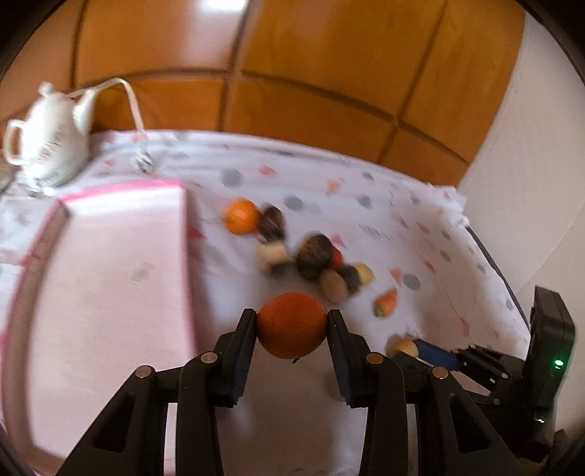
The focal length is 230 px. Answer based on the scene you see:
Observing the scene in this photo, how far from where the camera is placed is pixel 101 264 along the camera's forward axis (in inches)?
6.42

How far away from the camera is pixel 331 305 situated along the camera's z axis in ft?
0.717

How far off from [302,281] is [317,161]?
31.3 cm

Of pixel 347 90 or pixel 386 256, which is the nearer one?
pixel 386 256

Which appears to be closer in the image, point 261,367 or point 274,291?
point 261,367

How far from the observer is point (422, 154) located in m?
0.503

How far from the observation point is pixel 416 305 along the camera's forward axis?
252 mm

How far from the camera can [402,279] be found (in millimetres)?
280

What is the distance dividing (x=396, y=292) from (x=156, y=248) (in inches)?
10.69

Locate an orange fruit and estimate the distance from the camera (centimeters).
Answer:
(291, 324), 10.8 centimeters

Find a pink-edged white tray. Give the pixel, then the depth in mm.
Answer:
(110, 256), 172 mm

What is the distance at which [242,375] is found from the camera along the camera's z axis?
0.264 ft

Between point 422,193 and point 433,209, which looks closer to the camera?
point 433,209

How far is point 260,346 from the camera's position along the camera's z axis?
0.548ft

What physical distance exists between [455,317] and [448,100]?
53.8 centimetres

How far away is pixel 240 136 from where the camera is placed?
1.292 ft

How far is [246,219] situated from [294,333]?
0.507ft

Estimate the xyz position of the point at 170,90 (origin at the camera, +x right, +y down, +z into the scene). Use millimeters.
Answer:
(-231, -316, 298)

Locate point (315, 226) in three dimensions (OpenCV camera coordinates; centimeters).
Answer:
(3.4, -3.9, 30.6)
